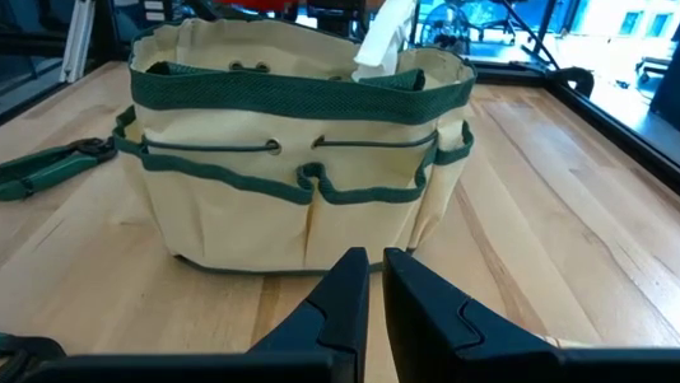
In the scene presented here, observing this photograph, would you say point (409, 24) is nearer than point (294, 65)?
Yes

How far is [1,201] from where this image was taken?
33.6 cm

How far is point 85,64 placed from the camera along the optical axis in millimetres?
625

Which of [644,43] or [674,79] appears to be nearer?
[674,79]

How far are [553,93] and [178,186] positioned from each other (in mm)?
640

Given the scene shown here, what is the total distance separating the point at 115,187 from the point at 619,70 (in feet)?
14.046

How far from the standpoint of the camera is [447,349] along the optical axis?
0.060 m

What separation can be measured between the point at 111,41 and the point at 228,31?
494mm

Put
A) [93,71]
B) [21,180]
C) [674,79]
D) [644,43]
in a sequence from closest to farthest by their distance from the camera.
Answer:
[21,180] < [93,71] < [674,79] < [644,43]

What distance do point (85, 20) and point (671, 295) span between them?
2.486ft

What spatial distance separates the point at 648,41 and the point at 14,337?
186.57 inches

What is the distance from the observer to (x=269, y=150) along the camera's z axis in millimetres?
207

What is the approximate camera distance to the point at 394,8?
8.98 inches

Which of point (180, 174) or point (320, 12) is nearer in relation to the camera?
point (180, 174)

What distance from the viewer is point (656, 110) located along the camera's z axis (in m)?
2.957

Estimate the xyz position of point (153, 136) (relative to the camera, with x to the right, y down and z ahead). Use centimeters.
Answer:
(-9.2, -2.7, 20.4)

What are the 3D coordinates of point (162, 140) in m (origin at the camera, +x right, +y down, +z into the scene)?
(-0.088, -0.025, 0.204)

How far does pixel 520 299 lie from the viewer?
11.02 inches

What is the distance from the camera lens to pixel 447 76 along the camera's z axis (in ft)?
0.785

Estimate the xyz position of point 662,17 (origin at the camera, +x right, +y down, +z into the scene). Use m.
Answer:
(2.798, -1.510, 3.536)

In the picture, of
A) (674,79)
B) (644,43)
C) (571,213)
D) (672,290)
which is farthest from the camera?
(644,43)

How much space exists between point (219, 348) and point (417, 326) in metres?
0.190

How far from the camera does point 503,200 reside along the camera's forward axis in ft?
1.274
